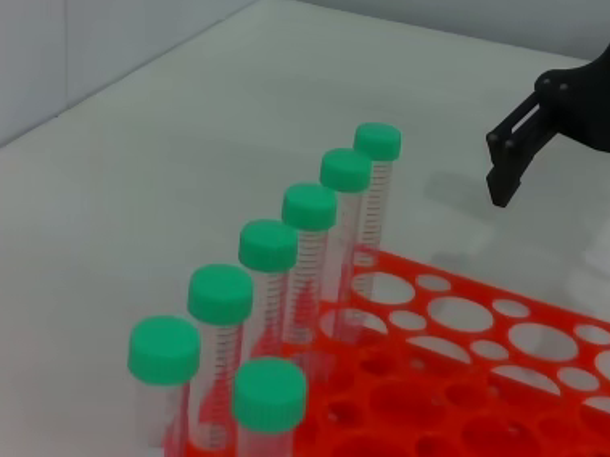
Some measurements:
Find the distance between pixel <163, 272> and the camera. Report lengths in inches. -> 20.6 in
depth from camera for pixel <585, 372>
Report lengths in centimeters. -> 44.2 cm
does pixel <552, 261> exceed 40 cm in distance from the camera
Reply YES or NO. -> YES
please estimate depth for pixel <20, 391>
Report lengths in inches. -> 16.9 in
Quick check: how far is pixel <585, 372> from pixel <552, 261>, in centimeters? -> 15.5 cm
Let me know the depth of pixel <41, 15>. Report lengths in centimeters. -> 62.6 cm
